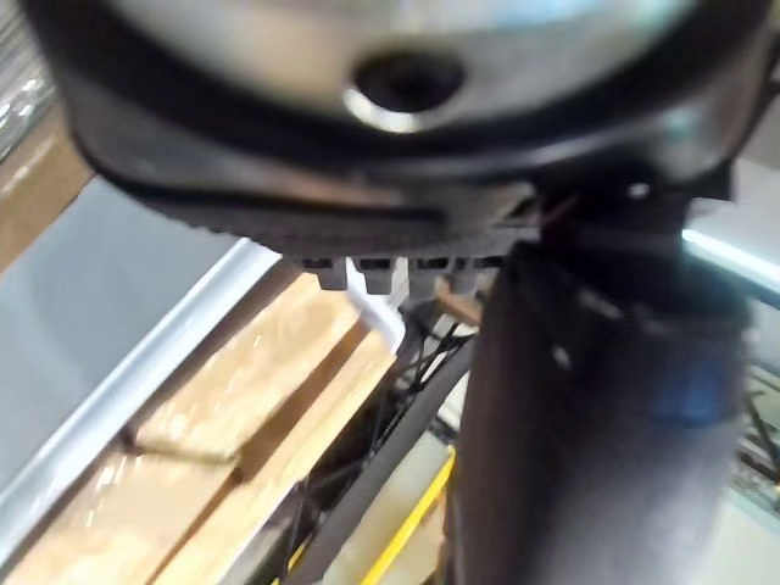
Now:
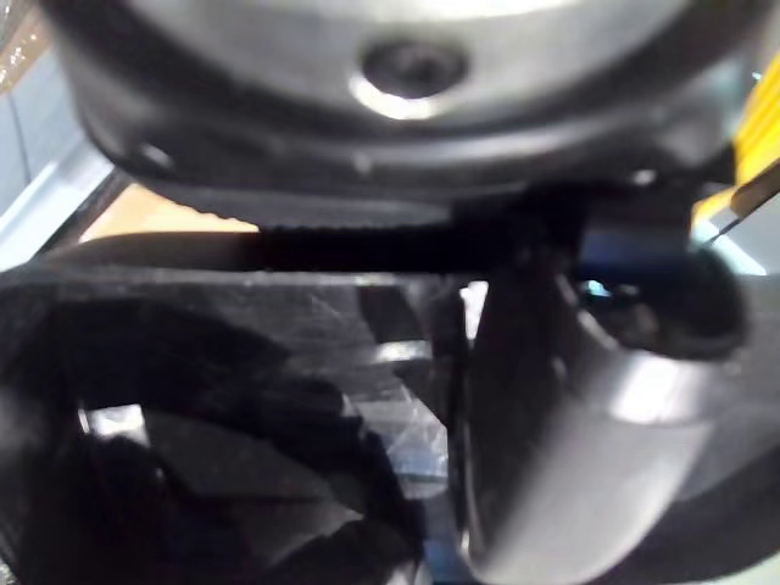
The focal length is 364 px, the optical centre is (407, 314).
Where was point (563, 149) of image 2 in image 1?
moved
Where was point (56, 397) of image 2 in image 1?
out of view
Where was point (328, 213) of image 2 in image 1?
moved
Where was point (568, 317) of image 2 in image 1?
on the gripper
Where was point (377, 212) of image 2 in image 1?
moved
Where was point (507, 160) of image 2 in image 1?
moved
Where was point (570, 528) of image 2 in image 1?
out of view
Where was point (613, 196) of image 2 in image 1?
on the gripper
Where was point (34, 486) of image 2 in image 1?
out of view
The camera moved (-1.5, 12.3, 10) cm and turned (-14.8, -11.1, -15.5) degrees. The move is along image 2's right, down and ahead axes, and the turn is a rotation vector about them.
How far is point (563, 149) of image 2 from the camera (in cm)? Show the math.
Same point in image 1: it moved, so can't triangulate
Depth ≈ 4.5 cm
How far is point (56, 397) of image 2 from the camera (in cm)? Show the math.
Same point in image 1: out of view, so can't triangulate
Depth ≈ 10.3 cm
